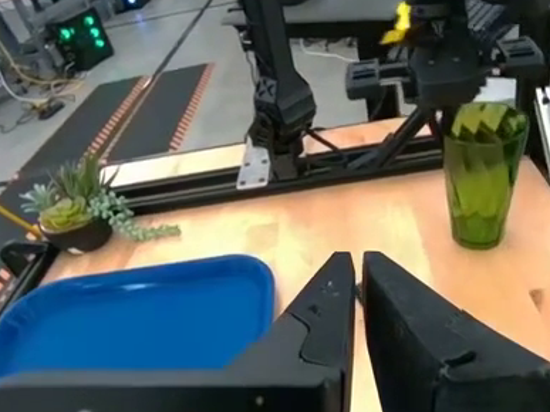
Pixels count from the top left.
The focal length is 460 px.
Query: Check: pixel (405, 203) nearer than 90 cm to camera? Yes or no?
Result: yes
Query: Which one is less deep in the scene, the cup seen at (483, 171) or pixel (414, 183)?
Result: cup seen at (483, 171)
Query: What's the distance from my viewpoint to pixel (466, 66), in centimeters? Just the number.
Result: 36.8
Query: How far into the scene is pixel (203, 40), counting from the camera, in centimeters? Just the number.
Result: 434.8
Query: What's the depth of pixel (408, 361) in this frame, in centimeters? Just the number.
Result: 6.9
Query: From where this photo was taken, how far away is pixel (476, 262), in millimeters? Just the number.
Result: 512
